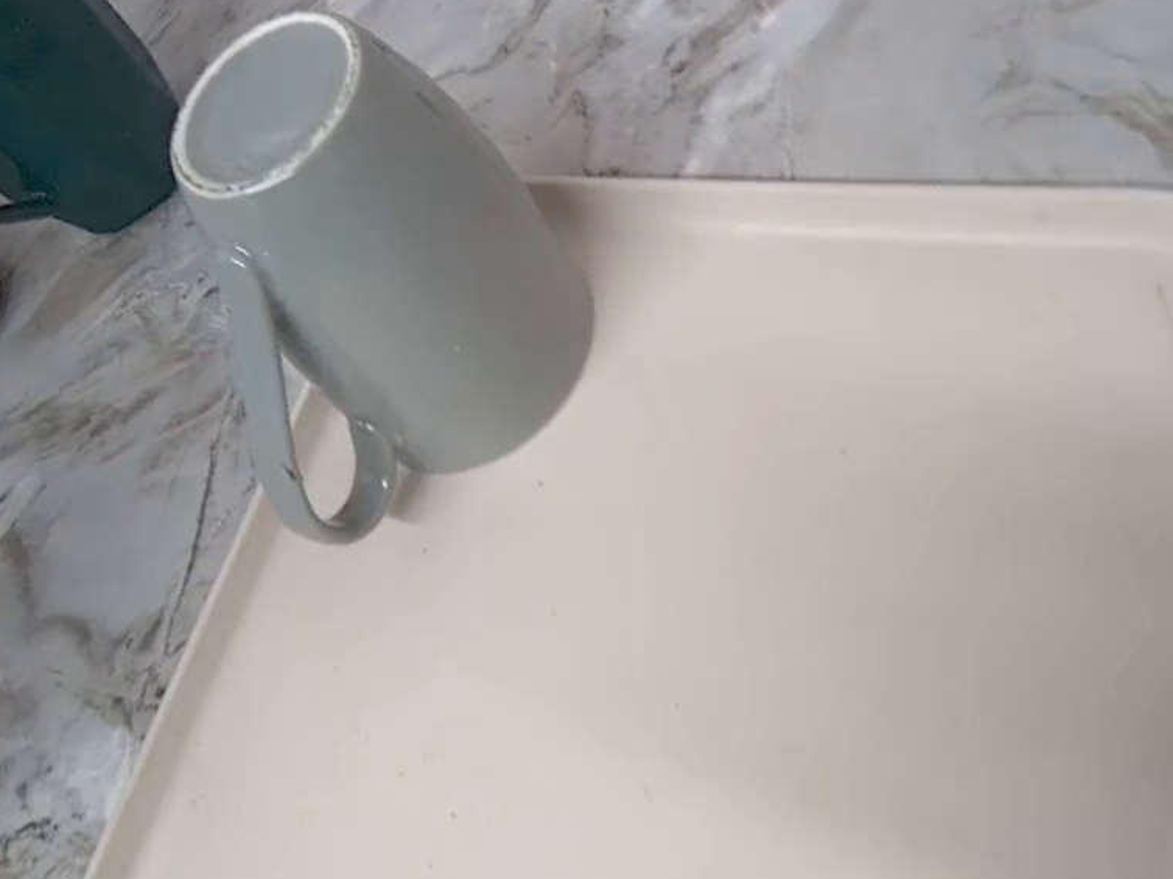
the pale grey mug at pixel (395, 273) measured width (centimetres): 8.0
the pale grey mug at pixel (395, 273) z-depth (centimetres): 25.1
